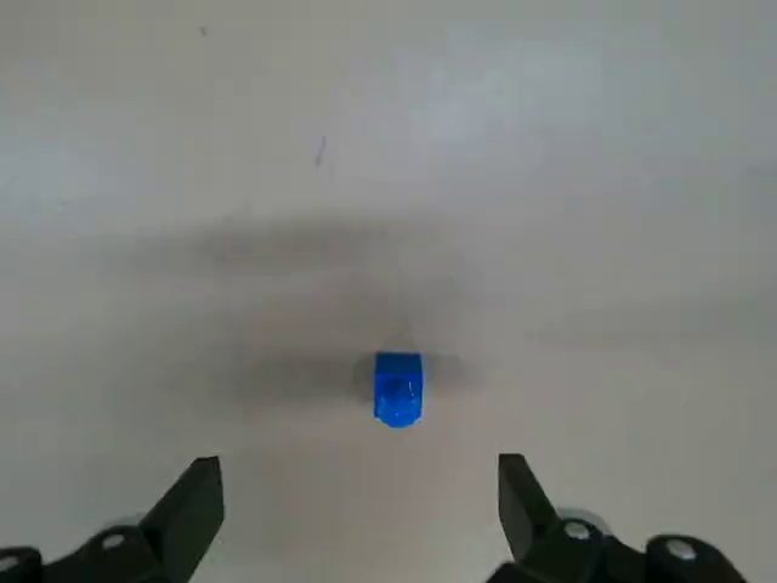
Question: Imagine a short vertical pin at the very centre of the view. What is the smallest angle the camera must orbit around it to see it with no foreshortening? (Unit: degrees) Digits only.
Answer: 76

